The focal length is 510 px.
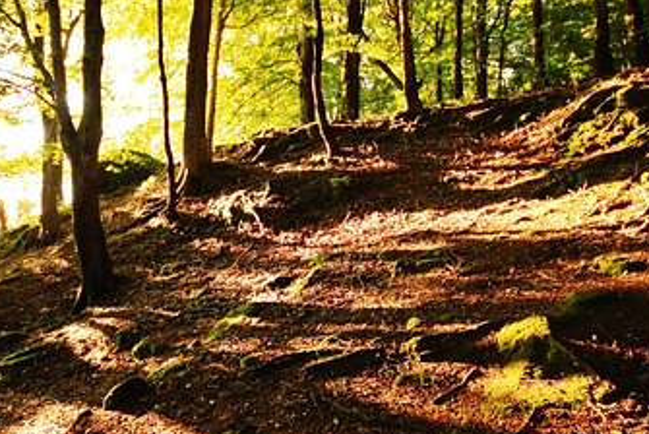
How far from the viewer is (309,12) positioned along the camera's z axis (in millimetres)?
14342

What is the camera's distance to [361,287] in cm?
659

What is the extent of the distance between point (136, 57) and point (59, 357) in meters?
12.8

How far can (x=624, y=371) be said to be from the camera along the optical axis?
3.66 metres

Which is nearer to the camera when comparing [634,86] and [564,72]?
[634,86]

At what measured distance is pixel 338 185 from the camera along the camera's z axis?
415 inches

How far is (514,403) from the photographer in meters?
3.69

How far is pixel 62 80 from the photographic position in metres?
7.87

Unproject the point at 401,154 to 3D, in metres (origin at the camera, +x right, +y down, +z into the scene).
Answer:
(1.73, -1.45, 11.62)

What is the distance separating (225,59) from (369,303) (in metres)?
14.5

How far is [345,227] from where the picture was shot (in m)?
9.30

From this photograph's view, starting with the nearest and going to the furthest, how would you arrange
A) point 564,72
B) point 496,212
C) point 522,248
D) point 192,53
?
point 522,248 < point 496,212 < point 192,53 < point 564,72

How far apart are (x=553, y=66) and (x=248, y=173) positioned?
1479cm

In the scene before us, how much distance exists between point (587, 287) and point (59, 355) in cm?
675

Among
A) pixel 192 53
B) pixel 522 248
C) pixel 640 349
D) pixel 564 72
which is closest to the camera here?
pixel 640 349

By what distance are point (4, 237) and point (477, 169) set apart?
13.6 m

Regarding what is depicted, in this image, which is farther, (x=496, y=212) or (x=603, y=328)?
(x=496, y=212)

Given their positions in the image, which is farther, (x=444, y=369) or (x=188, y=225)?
(x=188, y=225)

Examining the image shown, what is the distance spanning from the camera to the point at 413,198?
9.62m

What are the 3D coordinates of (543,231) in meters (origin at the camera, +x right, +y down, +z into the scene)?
(2.71, 0.16, 6.51)

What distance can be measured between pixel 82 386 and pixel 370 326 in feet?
11.8

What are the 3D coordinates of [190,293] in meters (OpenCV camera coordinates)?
(-2.18, 1.22, 8.25)

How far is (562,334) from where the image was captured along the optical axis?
4.16m
